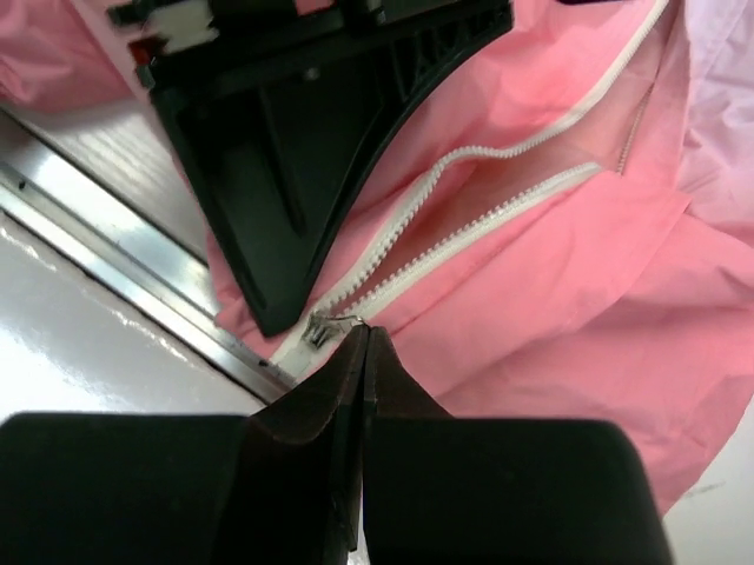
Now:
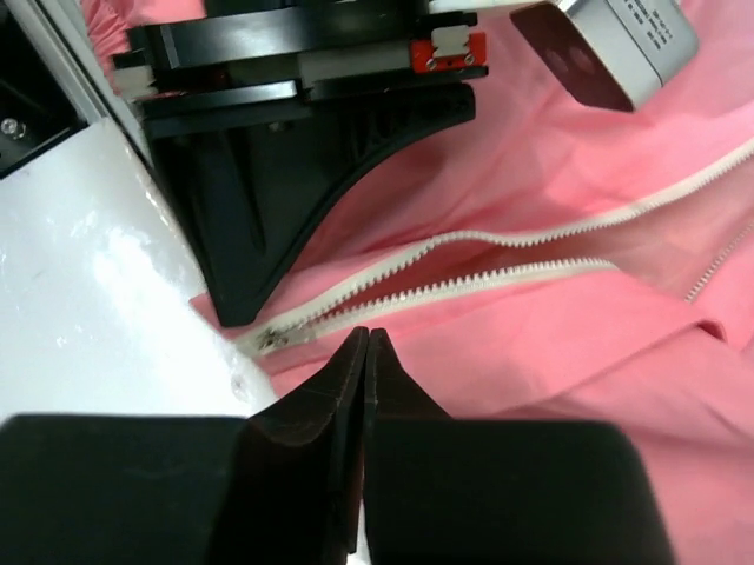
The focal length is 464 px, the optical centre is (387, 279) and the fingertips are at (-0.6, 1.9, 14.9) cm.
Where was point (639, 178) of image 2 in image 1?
[563, 89]
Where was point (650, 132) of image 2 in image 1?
[556, 47]
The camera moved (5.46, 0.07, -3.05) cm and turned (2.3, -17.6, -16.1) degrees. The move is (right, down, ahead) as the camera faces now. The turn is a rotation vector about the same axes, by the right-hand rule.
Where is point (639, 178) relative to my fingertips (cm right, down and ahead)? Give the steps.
Match in image 1: (563, 89)
Lens distortion: small
Without the rotation = (563, 89) rotated by (-2.3, 17.6, 16.1) degrees = (805, 162)
Parallax in x = 805 - 639 = 166 px
Pixels from centre = 805 - 387 = 418 px
Depth = (focal length · move right - pixels from centre · move ahead) / parallax = (464 · 5.46 - 418 · (-3.05)) / 166 = (2533.44 - (-1274.9)) / 166 = 3808.34 / 166 = 22.9 cm
Right of the camera ≈ 12.6 cm
Down from the camera ≈ -5.0 cm
Offset = (right, down, depth) - fingertips = (12.6, -5.0, 22.9) - (-0.6, 1.9, 14.9) = (13.2, -6.9, 8.0) cm
If I closed now, would that point be between the fingertips? no
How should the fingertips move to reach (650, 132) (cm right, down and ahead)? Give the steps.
Match in image 1: (556, 47)
Lens distortion: small
Without the rotation = (556, 47) rotated by (-2.3, 17.6, 16.1) degrees = (810, 113)
Parallax in x = 810 - 650 = 160 px
Pixels from centre = 810 - 387 = 423 px
Depth = (focal length · move right - pixels from centre · move ahead) / parallax = (464 · 5.46 - 423 · (-3.05)) / 160 = (2533.44 - (-1290.15)) / 160 = 3823.59 / 160 = 23.9 cm
Right of the camera ≈ 13.7 cm
Down from the camera ≈ -7.7 cm
Offset = (right, down, depth) - fingertips = (13.7, -7.7, 23.9) - (-0.6, 1.9, 14.9) = (14.3, -9.6, 9.0) cm
If I closed now, would that point be between the fingertips? no
